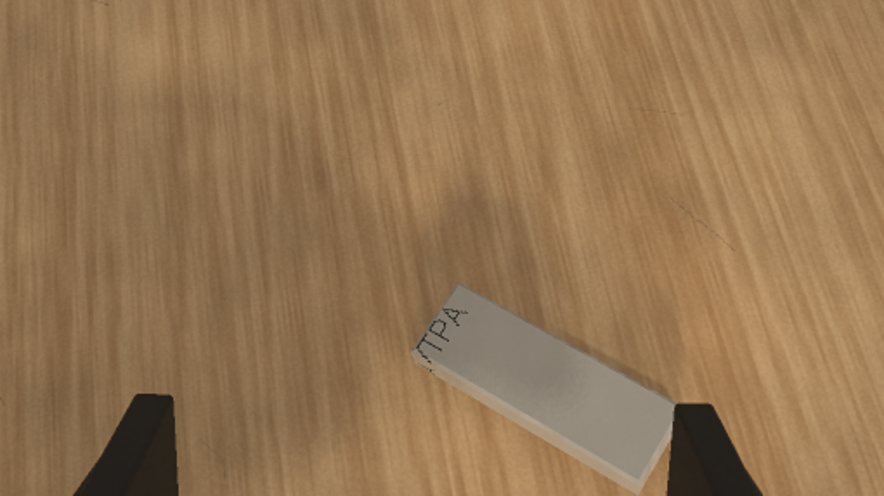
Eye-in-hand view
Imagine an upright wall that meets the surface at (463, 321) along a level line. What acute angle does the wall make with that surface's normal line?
approx. 0°
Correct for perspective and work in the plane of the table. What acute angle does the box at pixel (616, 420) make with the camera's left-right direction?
approx. 33°
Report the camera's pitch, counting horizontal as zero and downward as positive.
approx. 64°
